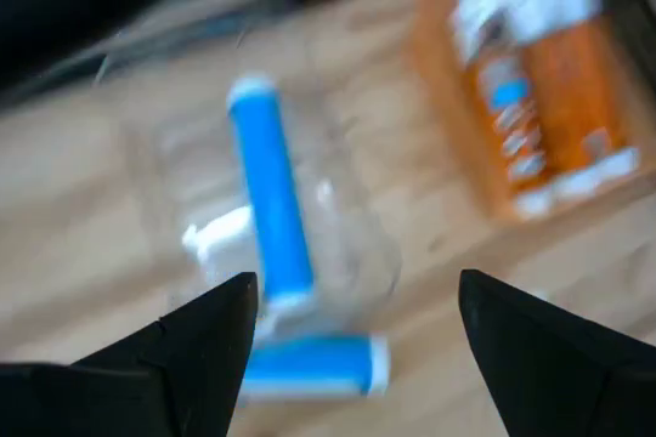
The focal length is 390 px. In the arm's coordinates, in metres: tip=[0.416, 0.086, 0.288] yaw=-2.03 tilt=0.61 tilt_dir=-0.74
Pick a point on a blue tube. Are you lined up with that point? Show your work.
Blue tube: at (254, 101)
Going straight down, the gripper lands at: (286, 309)
Gap right in the picture ≈ -0.035 m
Gap up in the picture ≈ 0.190 m
Picture right, in the arm's axes = (cos(yaw), sin(yaw)) = (cos(-2.03), sin(-2.03)) = (-0.443, -0.896)
Picture up, in the arm's axes = (-sin(yaw), cos(yaw)) = (0.896, -0.443)
Move = gap right * picture right + gap up * picture up = -0.035 * (-0.443, -0.896) + 0.190 * (0.896, -0.443) = (0.186, -0.053) m
Target = tip + move = (0.416, 0.086) + (0.186, -0.053) = (0.602, 0.033) m
Length of the move = sqrt(0.186^2 + (-0.053)^2) = 0.193 m
Lined up (within 0.02 m)? 0.193 >= 0.02, so no
